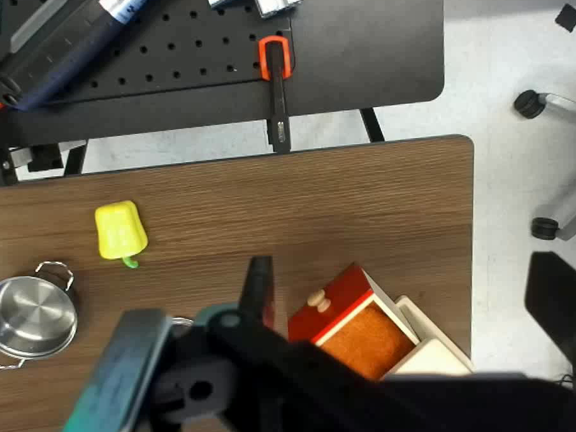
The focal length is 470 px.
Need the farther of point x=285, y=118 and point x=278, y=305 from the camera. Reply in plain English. Measured from the camera, the farther of point x=285, y=118 and point x=278, y=305 is point x=278, y=305.
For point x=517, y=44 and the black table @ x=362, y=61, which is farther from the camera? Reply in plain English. Given point x=517, y=44 and the black table @ x=362, y=61, the farther one from the lens is point x=517, y=44.
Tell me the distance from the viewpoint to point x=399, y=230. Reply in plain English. The photo places point x=399, y=230 at a depth of 0.556 m.
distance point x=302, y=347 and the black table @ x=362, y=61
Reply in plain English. In the real scene, point x=302, y=347 and the black table @ x=362, y=61 are separated by 0.461 m, point to point.
